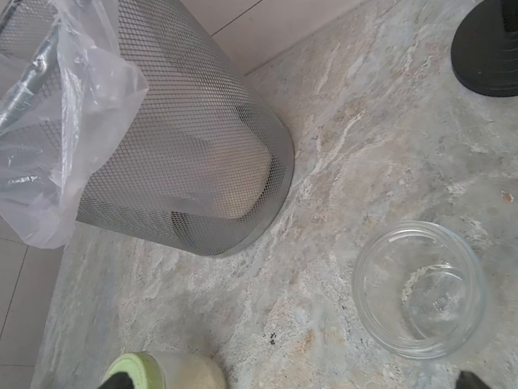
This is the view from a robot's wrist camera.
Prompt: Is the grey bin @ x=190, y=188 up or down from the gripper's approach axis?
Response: down

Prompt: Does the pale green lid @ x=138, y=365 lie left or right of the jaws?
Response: left

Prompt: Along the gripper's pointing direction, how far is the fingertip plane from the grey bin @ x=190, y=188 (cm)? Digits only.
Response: 26

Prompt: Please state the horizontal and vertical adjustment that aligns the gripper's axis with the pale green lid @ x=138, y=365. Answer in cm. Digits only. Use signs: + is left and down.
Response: +14, +19

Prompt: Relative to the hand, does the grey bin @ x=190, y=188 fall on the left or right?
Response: left

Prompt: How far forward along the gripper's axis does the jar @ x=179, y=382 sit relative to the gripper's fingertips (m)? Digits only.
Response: 0.16

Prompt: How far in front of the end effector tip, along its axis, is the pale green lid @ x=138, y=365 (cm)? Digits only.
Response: 16

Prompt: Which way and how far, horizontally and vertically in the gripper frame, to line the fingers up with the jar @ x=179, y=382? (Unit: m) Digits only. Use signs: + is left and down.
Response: +0.10, +0.22

